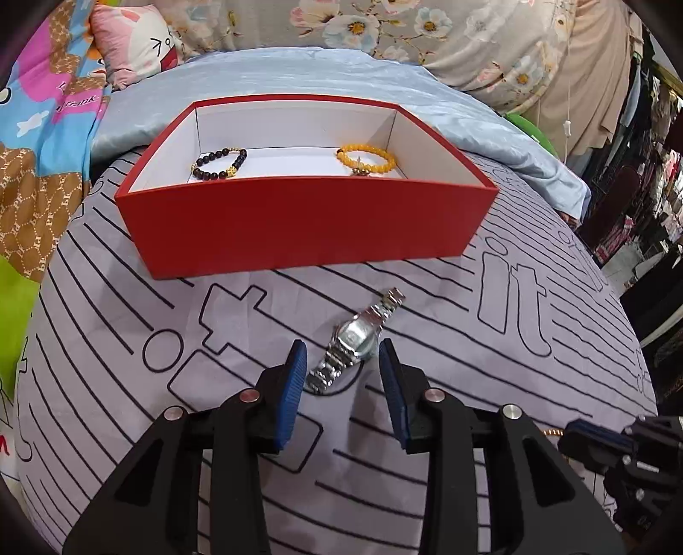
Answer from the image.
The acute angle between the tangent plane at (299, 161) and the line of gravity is 89 degrees.
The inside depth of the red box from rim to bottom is 6.3 centimetres.
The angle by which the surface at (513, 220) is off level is 0 degrees.
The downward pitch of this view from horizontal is 52 degrees.
